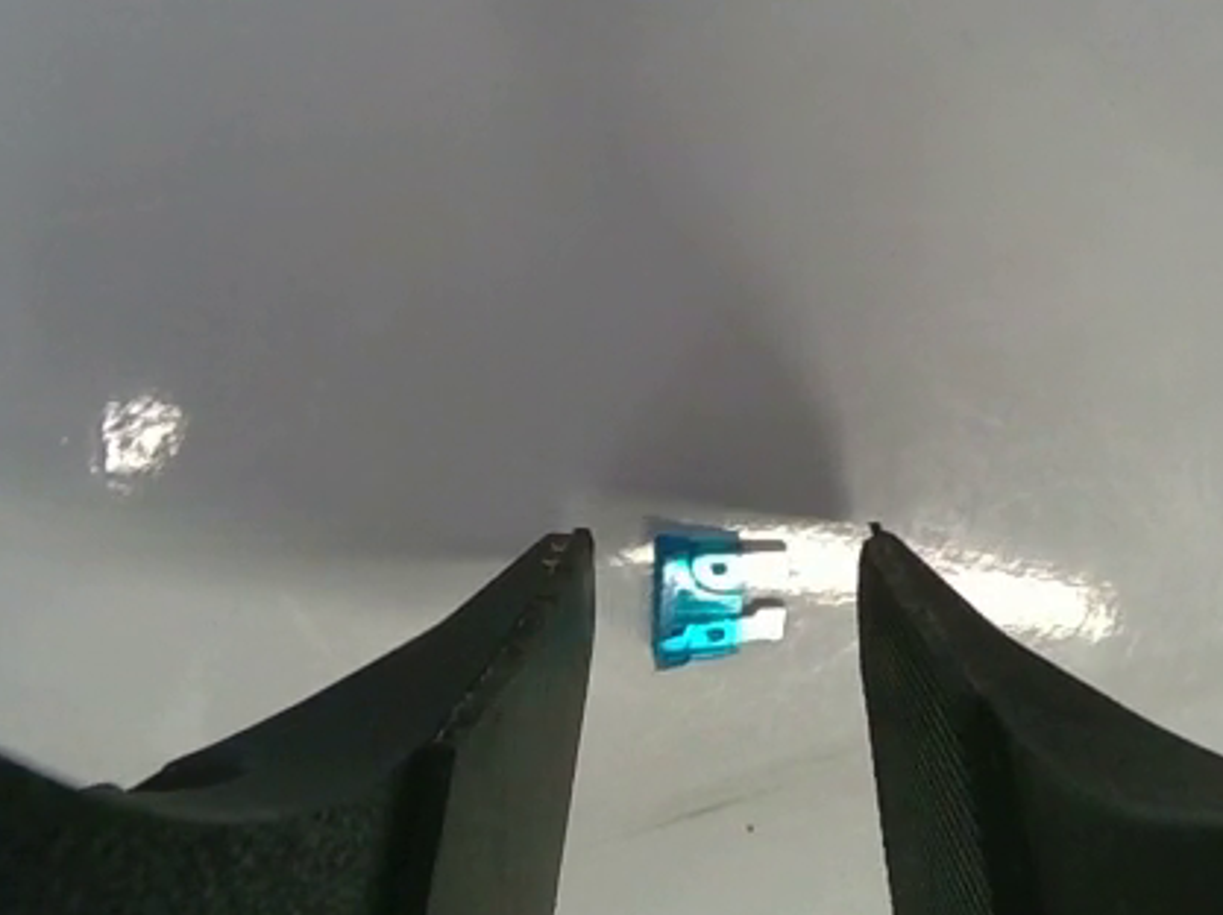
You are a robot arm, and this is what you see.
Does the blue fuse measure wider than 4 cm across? No.
